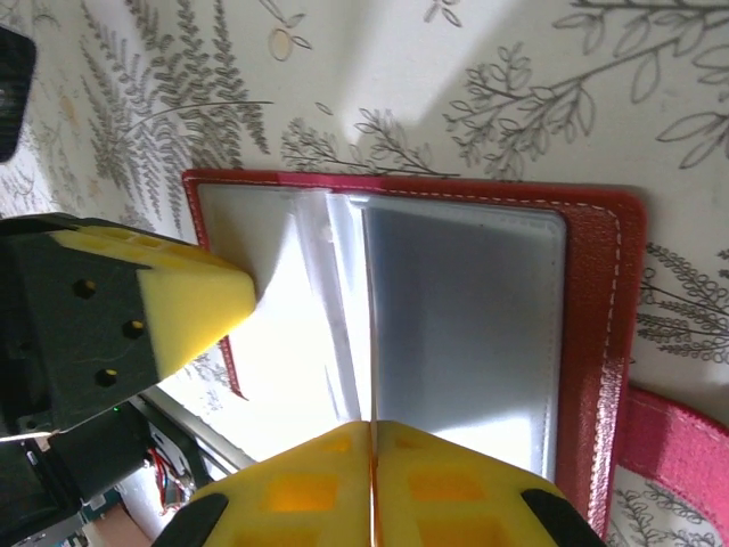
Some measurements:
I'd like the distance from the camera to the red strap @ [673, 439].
It's 3.4 in away.
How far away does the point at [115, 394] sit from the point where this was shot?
5.3 in from the camera.
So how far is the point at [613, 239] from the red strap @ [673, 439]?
Close to 1.7 in.
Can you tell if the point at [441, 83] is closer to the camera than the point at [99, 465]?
yes
